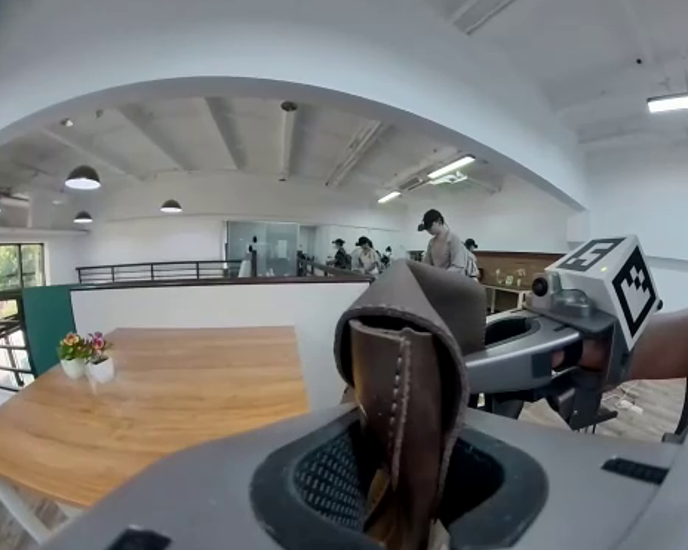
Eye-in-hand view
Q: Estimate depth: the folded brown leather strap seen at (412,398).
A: Its depth is about 0.2 ft.
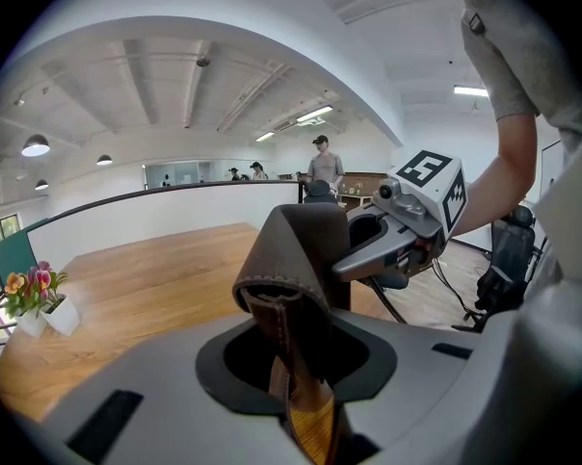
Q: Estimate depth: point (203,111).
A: Its depth is about 11.7 ft.
